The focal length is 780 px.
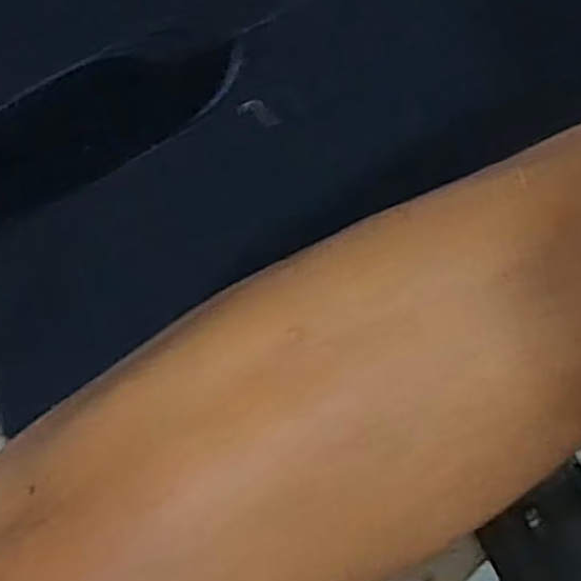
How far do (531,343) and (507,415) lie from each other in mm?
14

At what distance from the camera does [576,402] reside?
0.16 m

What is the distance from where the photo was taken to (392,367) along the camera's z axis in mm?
152

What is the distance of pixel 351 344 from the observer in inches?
6.07

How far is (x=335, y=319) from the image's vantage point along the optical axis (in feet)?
0.51

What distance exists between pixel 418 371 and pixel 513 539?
1.541 feet

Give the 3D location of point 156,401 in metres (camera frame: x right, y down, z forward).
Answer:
(-0.027, 0.022, 0.160)

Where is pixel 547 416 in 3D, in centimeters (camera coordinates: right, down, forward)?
(4.9, 2.4, 15.8)

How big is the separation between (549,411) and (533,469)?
0.71 inches

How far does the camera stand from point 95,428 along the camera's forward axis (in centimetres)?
16.7

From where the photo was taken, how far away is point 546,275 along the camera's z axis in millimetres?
151

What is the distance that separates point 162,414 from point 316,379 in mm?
32

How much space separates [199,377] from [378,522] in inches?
1.78

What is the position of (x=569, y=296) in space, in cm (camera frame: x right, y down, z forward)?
(5.2, 0.1, 15.1)

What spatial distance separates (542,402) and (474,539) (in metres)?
0.46

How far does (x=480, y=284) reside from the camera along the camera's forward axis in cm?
15.2

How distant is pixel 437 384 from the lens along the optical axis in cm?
15.2

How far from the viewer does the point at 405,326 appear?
15.3 centimetres
